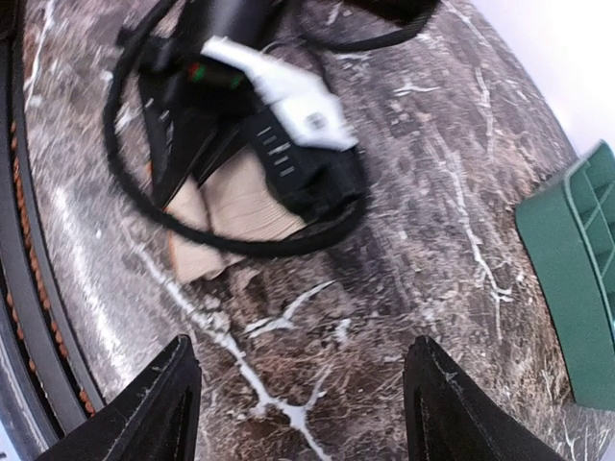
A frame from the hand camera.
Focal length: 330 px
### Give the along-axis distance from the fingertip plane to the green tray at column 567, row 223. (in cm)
Around 15.8 cm

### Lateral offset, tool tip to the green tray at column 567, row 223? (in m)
Right 0.254 m

